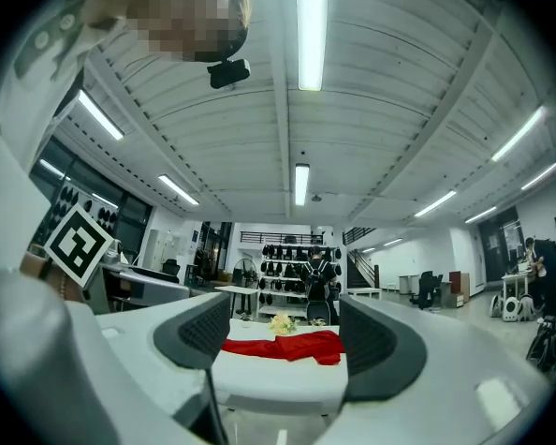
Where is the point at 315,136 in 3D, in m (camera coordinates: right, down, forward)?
(0.511, -1.174, 1.726)

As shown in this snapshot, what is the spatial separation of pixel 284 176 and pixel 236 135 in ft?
3.274

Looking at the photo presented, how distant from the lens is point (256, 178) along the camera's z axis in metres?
2.721

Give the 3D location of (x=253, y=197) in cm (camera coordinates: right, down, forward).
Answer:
(-61.0, -62.3, 343.1)

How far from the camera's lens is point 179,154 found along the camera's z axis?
208.0 centimetres

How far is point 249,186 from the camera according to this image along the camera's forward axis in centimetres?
302.1

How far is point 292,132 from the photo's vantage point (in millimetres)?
1708

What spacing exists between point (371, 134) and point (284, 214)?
3070mm

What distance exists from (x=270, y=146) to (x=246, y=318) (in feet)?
6.903

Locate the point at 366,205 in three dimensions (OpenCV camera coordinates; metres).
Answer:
(2.120, -0.414, 3.061)

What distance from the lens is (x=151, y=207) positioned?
3514 millimetres

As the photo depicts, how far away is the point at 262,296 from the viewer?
3.131 meters

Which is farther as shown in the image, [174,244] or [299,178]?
[174,244]

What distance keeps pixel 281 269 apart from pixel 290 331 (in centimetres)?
272.2

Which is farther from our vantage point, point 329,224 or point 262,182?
point 329,224

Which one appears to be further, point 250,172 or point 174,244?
point 174,244

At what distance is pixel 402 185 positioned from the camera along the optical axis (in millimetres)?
2311

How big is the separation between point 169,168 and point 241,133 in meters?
1.831

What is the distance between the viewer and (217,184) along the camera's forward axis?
2958mm

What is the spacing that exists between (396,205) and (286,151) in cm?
322.3

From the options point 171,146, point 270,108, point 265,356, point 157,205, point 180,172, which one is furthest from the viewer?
point 157,205

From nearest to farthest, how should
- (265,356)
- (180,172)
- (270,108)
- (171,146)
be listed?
(265,356), (270,108), (171,146), (180,172)

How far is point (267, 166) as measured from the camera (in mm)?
2378
